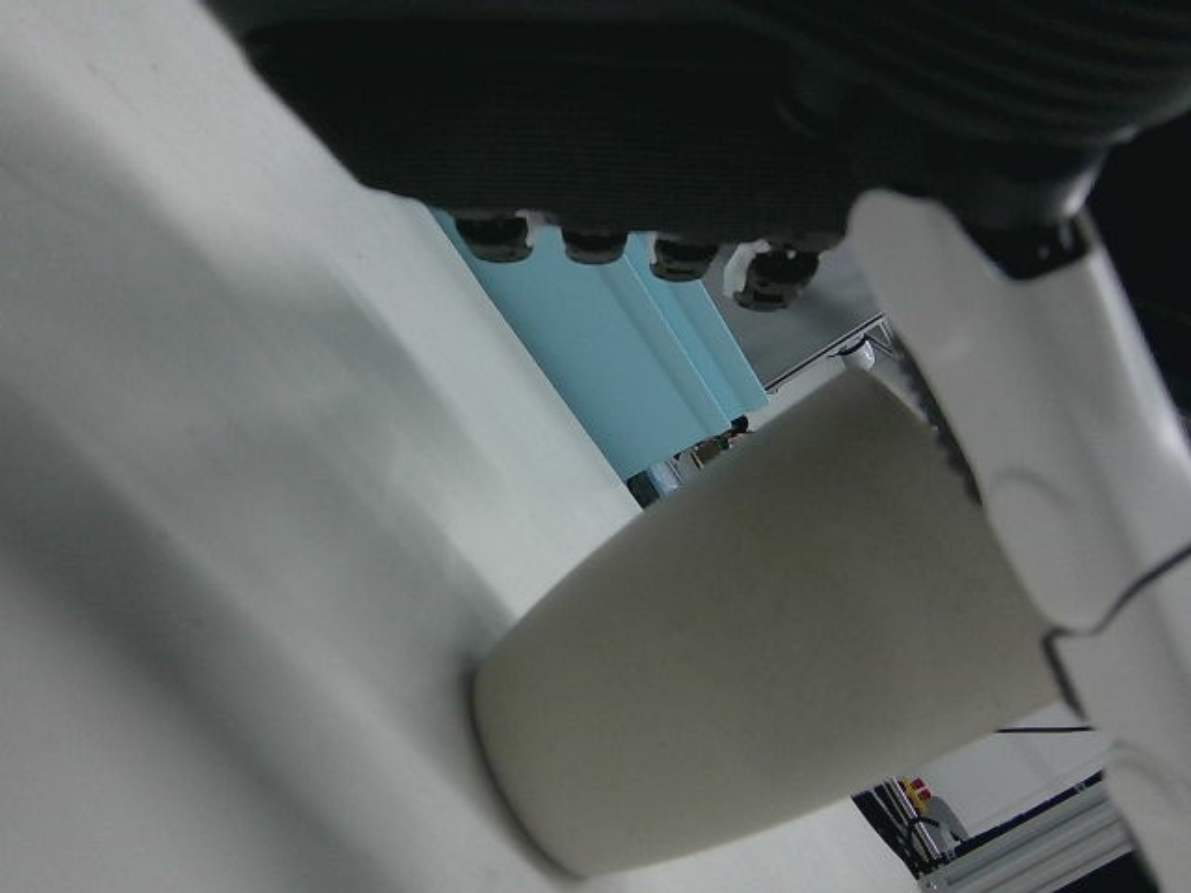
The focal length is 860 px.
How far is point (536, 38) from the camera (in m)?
0.074
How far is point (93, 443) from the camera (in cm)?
12.4
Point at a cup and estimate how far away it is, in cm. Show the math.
Position in the image: (763, 652)
Edges: (668, 495), (820, 804)
Apparent span = √((820 - 668)² + (804 - 495)²) = 344 px
Actual span ≈ 6.4 cm
Distance from the camera = focal length · actual span / apparent span = 860 · 6.4 / 344 = 16.0 cm
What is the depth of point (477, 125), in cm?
7.9
